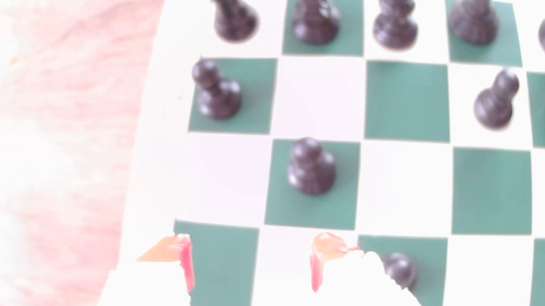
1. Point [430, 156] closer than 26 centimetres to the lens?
Yes
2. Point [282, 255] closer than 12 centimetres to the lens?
No
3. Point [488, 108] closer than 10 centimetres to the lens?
No
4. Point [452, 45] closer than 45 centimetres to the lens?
Yes
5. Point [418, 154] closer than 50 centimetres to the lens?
Yes
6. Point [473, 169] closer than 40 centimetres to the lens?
Yes
